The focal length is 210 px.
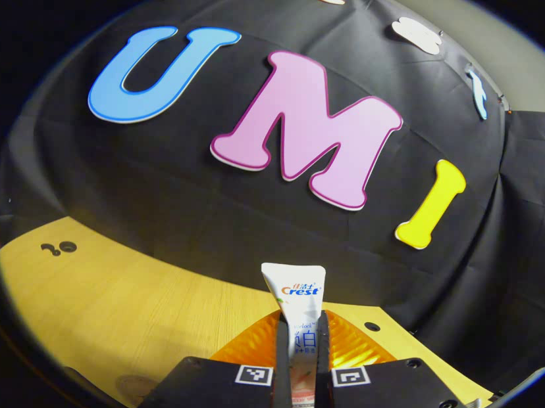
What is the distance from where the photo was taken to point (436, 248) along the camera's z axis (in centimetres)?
51.7

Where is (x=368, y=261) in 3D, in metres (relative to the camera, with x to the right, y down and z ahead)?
(0.263, 0.180, 0.515)

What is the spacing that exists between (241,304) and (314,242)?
0.244 meters

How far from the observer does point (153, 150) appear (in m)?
0.394

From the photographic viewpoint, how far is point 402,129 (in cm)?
42.7

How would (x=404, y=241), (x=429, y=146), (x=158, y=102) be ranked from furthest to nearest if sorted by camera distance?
1. (x=404, y=241)
2. (x=429, y=146)
3. (x=158, y=102)

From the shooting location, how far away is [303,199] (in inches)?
18.17

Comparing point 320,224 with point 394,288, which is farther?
point 394,288

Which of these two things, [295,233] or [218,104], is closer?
[218,104]

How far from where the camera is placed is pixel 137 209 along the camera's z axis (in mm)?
434

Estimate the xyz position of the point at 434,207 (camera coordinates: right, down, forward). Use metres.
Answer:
(0.466, 0.000, 0.481)

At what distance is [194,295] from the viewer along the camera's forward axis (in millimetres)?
404

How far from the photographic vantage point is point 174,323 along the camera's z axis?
0.959 feet

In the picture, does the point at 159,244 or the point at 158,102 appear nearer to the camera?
the point at 158,102

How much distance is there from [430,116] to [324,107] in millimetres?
312

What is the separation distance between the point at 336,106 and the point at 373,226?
34.8cm

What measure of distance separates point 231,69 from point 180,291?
546mm

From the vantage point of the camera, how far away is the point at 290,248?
1.611ft

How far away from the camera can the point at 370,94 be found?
39.6 cm

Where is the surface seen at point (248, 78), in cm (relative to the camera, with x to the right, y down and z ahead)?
(-6.2, -29.9, 37.0)

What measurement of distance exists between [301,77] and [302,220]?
1.206 ft

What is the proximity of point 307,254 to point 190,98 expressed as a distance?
0.489m

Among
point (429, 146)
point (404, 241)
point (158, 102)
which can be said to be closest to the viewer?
point (158, 102)
